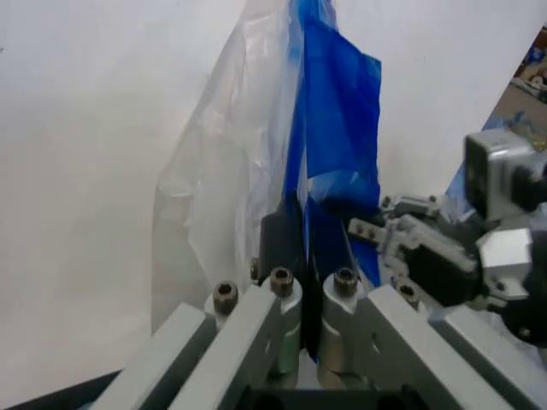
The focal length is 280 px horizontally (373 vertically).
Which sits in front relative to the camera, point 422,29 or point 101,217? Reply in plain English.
It's point 101,217.
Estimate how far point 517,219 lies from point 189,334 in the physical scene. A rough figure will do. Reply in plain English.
Roughly 9 inches.
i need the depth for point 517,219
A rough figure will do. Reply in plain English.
8 inches, roughly.
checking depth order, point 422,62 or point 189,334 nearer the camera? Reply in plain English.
That would be point 189,334.
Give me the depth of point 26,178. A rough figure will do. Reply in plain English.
It's about 10 inches away.
